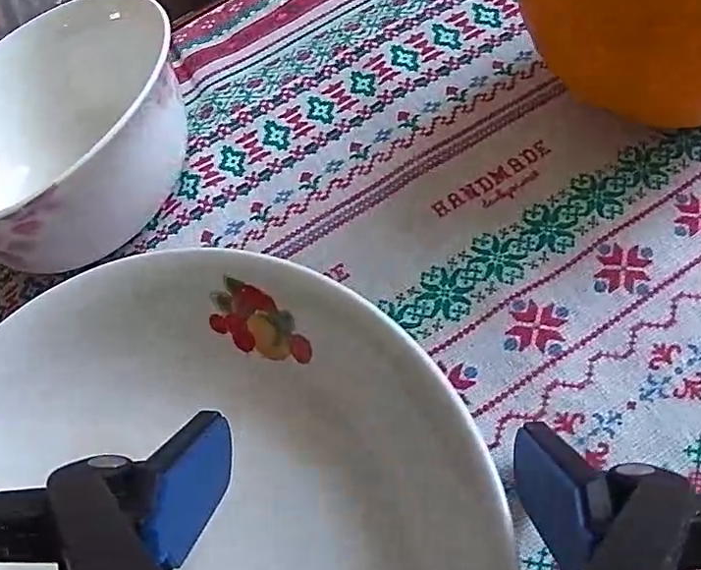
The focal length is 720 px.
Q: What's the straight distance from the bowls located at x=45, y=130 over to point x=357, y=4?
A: about 13.7 centimetres
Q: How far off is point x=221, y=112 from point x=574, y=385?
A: about 16.7 centimetres
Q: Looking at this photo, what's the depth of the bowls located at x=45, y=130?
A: about 27.0 centimetres
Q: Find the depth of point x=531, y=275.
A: about 19.3 centimetres
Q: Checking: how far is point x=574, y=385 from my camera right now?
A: about 17.2 centimetres
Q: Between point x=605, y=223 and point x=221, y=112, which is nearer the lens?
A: point x=605, y=223
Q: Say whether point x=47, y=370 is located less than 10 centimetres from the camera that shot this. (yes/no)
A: no
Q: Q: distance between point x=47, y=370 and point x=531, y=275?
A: about 14.0 centimetres
